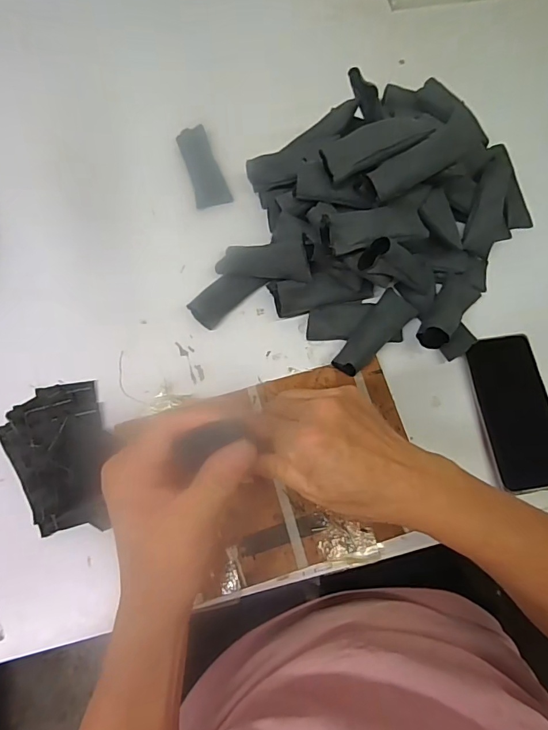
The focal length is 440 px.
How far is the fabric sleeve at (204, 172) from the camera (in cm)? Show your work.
Opposite edges: (190, 127), (216, 207)
Actual size ≈ 10.0 cm
Size in pixels = √((216 - 190)² + (207 - 127)²) = 84 px
Distance = focal length · actual size / size in pixels = 440 · 10.0 / 84 = 52.4 cm
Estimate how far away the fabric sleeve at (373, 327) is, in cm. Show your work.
Opposite edges: (404, 299), (337, 369)
Actual size ≈ 10.0 cm
Size in pixels = √((404 - 337)² + (369 - 299)²) = 97 px
Distance = focal length · actual size / size in pixels = 440 · 10.0 / 97 = 45.4 cm
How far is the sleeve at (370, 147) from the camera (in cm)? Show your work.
Opposite edges: (327, 172), (432, 118)
Actual size ≈ 11.1 cm
Size in pixels = √((432 - 327)² + (172 - 118)²) = 118 px
Distance = focal length · actual size / size in pixels = 440 · 11.1 / 118 = 41.4 cm
